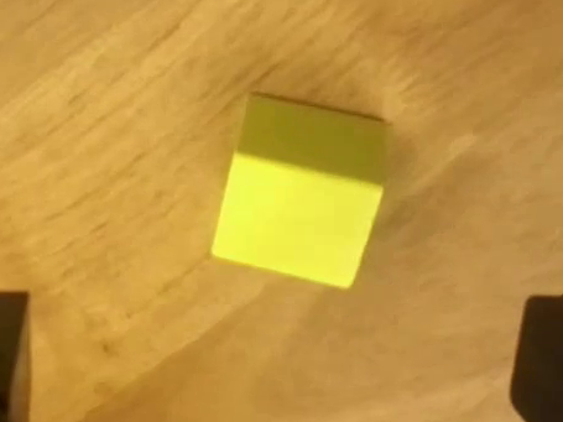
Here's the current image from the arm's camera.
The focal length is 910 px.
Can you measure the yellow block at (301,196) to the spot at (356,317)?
roughly 6.0cm

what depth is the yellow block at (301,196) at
roughly 21.7cm

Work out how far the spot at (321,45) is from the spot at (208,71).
roughly 2.8cm

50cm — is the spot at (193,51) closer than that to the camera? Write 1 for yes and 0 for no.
1

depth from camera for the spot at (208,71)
roughly 23.2cm

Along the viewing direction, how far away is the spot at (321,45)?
roughly 22.9cm

